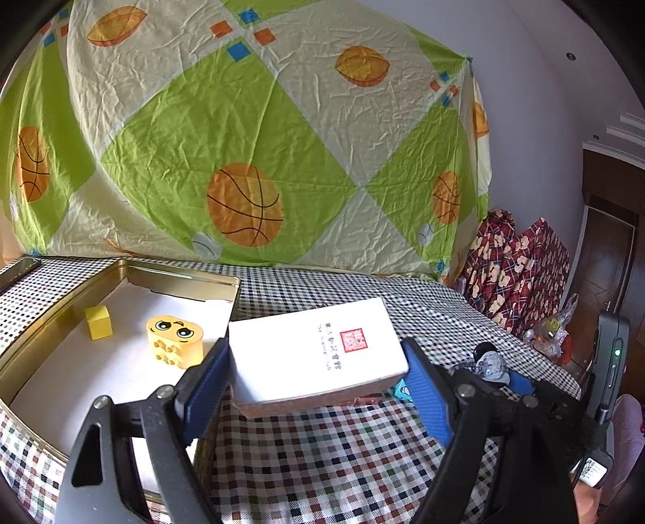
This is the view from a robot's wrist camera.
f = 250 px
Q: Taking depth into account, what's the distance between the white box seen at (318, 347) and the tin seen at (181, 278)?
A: approx. 28.3 cm
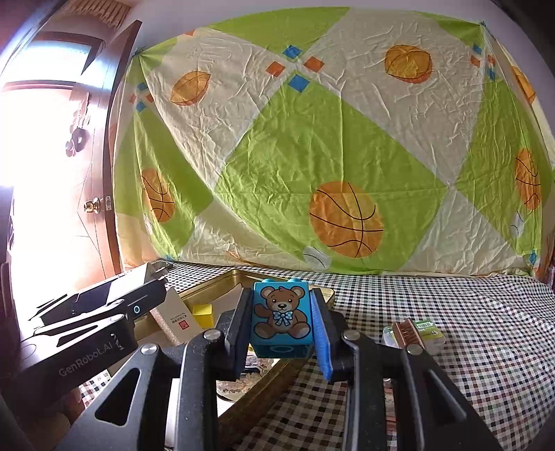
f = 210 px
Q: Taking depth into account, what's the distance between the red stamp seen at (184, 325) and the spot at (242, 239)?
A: approx. 30.6 cm
